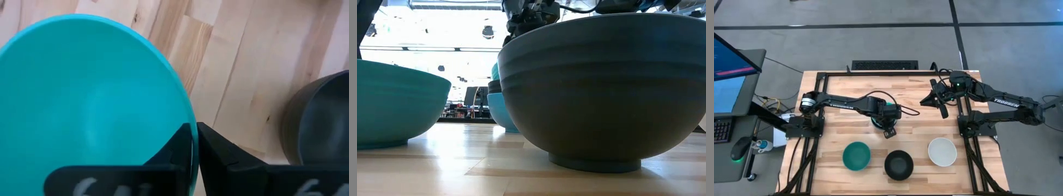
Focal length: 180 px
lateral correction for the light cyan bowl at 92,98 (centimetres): left: 8.3
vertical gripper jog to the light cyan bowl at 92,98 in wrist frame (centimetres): up: 0.4
